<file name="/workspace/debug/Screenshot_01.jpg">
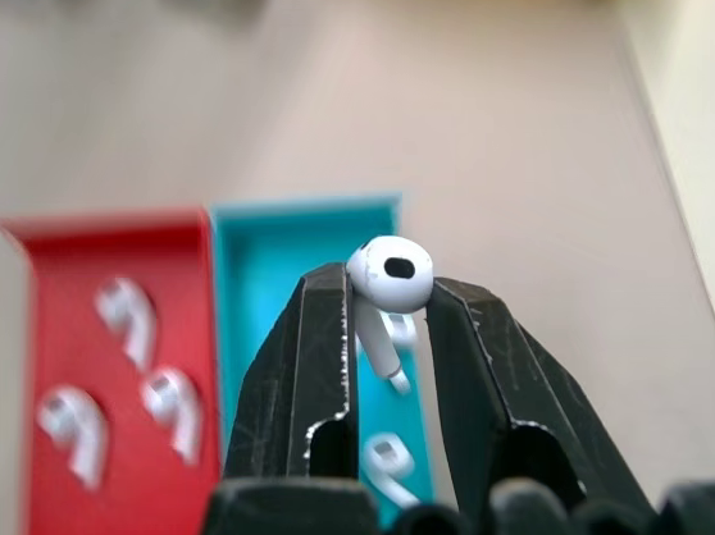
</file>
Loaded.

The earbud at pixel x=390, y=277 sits four inches from the camera.
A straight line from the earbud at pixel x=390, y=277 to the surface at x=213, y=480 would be five inches long.
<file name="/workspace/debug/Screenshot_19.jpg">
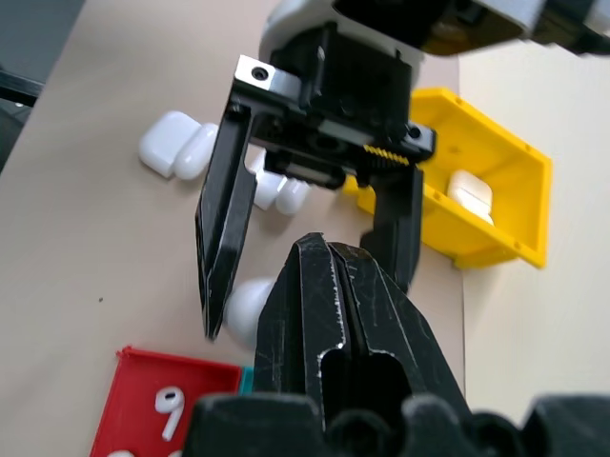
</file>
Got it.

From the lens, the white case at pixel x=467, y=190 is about fifteen inches away.
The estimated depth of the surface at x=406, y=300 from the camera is three inches.
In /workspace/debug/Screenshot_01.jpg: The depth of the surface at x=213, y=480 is seven inches.
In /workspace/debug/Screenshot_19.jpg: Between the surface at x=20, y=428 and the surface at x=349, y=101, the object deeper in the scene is the surface at x=20, y=428.
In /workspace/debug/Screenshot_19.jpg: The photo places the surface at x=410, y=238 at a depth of six inches.
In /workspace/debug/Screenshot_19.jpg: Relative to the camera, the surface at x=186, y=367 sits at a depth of ten inches.
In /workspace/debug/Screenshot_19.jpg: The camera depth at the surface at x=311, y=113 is five inches.
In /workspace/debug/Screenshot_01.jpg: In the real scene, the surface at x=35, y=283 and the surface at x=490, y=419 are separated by seven inches, point to point.
